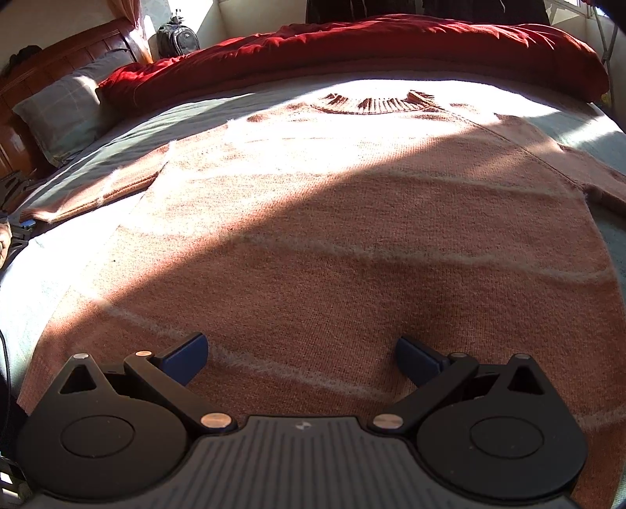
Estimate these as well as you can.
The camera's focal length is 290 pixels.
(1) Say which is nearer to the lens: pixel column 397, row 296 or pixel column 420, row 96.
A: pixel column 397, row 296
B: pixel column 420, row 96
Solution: A: pixel column 397, row 296
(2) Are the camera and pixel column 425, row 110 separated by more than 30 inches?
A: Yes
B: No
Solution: B: No
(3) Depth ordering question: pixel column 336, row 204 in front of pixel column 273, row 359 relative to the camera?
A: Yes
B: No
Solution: B: No
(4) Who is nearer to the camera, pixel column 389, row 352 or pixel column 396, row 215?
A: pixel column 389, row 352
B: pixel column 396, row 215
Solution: A: pixel column 389, row 352
